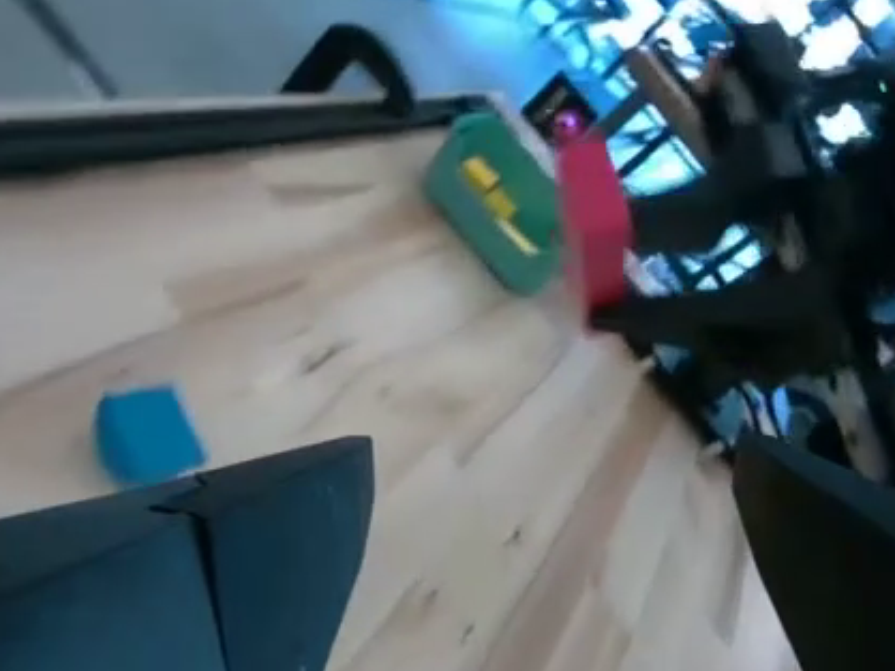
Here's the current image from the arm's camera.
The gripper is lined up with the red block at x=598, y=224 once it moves 0.018 m right and 0.023 m up.
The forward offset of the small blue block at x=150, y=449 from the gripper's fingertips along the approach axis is 0.148 m.
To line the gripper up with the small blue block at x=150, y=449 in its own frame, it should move 0.147 m left and 0.076 m down.
